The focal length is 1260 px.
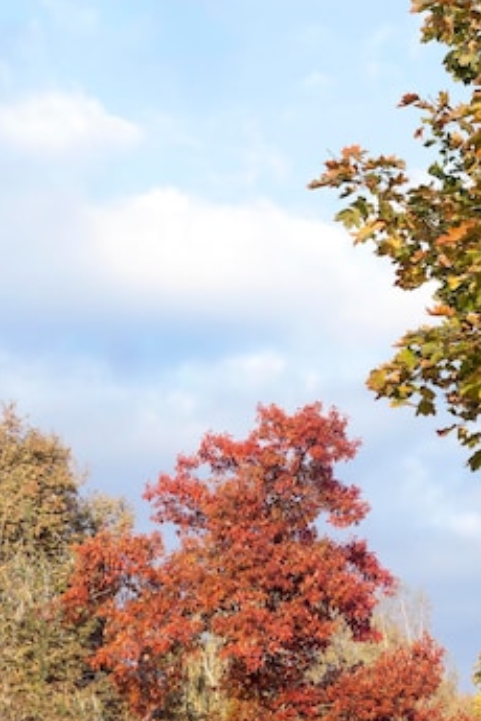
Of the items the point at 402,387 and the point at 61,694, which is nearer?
the point at 402,387

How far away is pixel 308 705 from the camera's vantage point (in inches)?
1214

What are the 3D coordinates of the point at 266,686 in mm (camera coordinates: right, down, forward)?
(669, 8415, 32221)

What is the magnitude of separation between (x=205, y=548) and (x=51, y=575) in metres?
5.40

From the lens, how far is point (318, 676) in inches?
1485

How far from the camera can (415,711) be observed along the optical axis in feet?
103

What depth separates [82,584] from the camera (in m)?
34.7

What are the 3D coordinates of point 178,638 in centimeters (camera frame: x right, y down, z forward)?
(-157, 707, 3190)

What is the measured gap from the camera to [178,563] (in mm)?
32766

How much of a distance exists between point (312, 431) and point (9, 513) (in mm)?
10411

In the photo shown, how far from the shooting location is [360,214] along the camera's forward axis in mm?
10779

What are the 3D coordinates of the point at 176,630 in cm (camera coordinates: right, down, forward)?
(-161, 681, 3172)

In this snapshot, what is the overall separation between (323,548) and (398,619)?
34.4 m

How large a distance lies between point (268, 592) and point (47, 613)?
6995 mm

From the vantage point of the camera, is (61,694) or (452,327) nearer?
(452,327)

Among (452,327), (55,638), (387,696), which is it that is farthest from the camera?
(55,638)

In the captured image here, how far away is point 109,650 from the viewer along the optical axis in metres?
32.4

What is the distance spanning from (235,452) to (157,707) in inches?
283

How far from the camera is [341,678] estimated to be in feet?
103

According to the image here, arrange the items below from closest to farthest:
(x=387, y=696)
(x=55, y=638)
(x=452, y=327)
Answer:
1. (x=452, y=327)
2. (x=387, y=696)
3. (x=55, y=638)

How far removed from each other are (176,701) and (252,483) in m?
7.31

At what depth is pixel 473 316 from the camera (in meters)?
8.95
